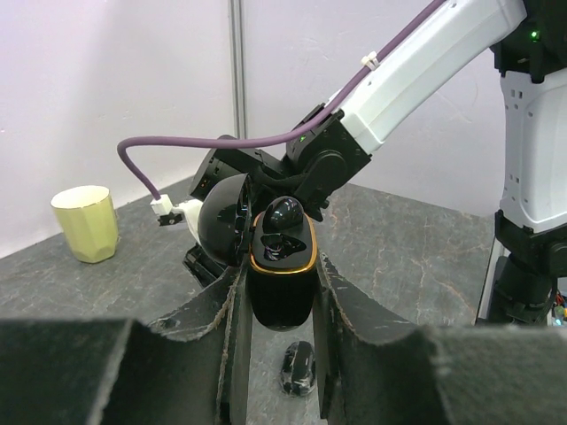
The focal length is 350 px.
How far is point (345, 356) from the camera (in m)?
0.066
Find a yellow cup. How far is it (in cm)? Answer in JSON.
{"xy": [83, 208], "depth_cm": 51.6}
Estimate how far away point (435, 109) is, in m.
0.752
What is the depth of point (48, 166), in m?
0.642
